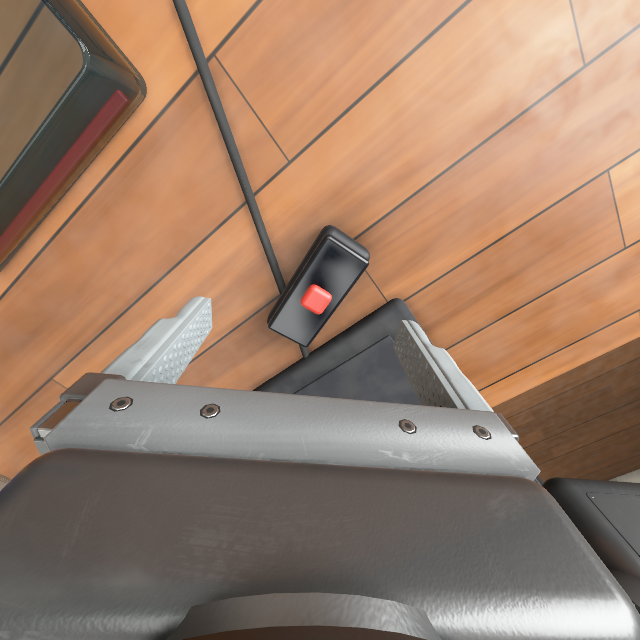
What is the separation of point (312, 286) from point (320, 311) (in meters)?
0.023

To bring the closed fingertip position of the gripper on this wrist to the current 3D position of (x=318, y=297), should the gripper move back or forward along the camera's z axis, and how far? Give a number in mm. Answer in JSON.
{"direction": "forward", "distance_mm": 60}

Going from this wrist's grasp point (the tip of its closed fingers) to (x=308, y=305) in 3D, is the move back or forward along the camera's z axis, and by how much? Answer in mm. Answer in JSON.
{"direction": "forward", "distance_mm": 63}

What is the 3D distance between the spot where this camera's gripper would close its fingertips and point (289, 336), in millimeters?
90

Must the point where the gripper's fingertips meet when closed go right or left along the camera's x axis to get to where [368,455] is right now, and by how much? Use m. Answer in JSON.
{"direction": "right", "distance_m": 0.019}

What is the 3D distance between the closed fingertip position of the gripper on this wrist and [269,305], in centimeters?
11.6

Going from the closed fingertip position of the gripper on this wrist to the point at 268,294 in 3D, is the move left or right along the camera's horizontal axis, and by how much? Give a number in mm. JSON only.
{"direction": "left", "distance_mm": 42}

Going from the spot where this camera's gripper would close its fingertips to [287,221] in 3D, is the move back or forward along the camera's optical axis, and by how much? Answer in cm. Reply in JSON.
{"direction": "forward", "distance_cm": 7.1}

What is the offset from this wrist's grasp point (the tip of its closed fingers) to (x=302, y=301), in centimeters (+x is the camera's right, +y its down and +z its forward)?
(-0.7, -1.8, 6.3)

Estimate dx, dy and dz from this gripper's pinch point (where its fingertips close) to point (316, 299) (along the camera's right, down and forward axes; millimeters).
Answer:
(5, -19, 61)

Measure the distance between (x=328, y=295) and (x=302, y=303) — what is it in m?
0.023

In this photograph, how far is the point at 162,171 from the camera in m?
0.215

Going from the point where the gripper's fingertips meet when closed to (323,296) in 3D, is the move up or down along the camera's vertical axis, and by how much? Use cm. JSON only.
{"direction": "up", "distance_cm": 2.1}

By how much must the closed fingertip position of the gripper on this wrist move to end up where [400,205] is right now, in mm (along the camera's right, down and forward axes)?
(76, -99, 67)

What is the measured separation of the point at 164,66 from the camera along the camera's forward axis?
18.7 cm

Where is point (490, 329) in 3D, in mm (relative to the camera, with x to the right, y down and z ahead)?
(181, 10, 290)

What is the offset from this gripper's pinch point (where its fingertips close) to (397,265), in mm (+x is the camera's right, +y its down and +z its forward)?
(80, -53, 91)

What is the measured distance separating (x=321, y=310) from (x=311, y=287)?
0.022 metres

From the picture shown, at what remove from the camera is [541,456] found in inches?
63.10

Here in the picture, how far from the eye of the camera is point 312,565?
0.042m
